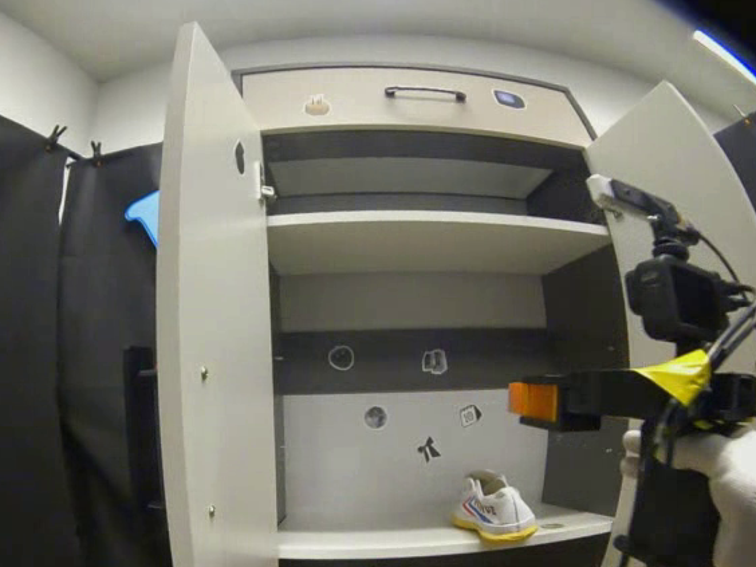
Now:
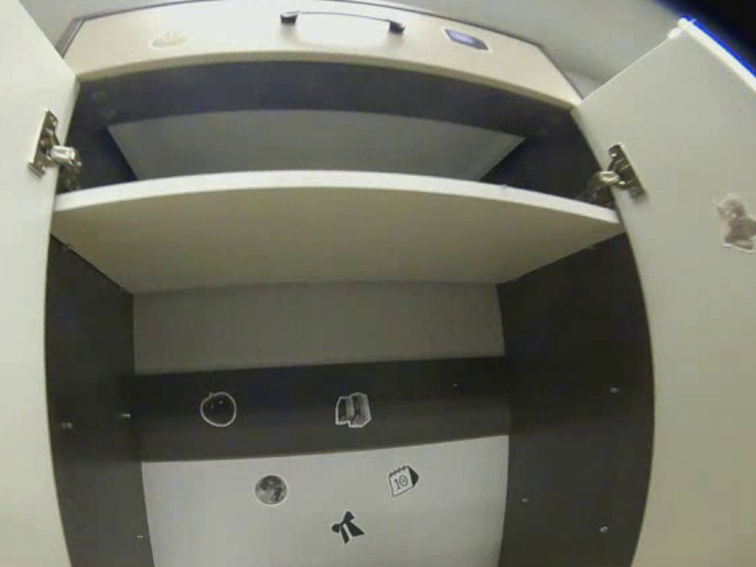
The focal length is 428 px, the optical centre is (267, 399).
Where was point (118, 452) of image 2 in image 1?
hidden
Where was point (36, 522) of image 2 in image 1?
out of view
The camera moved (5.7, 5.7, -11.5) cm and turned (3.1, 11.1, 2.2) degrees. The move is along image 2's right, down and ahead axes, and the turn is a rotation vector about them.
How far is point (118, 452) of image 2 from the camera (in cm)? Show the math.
Same point in image 1: hidden, so can't triangulate
Depth ≈ 42.3 cm
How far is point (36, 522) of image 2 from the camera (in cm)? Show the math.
Same point in image 1: out of view, so can't triangulate
Depth ≈ 21.1 cm
